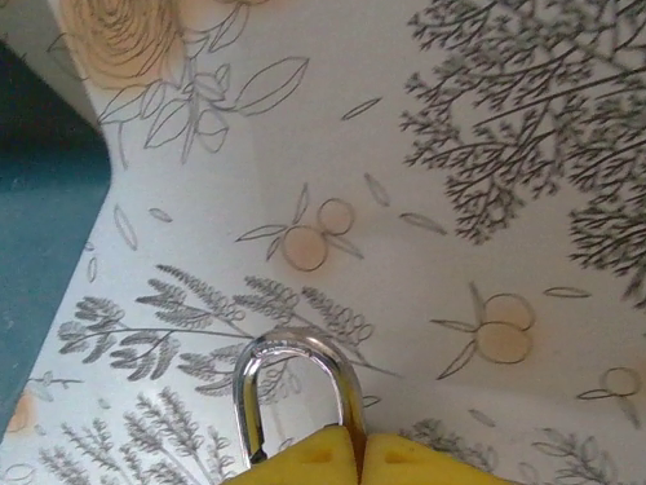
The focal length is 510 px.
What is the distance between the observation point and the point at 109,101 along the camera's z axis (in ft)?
0.45

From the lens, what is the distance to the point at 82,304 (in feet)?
0.51

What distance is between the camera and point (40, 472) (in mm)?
182

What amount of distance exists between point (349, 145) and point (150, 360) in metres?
0.09

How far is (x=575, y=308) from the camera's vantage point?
3.65 inches

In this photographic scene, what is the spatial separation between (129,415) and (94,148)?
0.08 m

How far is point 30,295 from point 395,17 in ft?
0.40

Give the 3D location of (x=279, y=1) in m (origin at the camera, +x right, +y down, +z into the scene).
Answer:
(-0.009, -0.051, 0.110)

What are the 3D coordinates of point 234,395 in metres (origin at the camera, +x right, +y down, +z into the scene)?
(-0.020, 0.034, 0.114)

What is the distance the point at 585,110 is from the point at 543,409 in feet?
0.19

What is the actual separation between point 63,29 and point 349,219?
0.310 feet

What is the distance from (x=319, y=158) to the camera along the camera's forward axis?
0.366ft

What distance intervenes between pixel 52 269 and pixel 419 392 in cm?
10.6

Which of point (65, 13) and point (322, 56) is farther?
point (65, 13)

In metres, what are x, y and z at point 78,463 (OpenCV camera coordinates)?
(-0.083, 0.075, 0.172)

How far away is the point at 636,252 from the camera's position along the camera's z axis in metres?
0.09

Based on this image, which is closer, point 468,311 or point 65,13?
point 468,311

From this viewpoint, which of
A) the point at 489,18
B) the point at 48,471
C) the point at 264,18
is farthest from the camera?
the point at 48,471

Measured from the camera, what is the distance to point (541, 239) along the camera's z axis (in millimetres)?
94

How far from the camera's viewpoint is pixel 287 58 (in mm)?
111

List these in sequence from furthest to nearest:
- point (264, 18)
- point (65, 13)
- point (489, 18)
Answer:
point (65, 13)
point (264, 18)
point (489, 18)

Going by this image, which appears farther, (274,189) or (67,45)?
(67,45)

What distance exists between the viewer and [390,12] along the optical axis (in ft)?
0.33
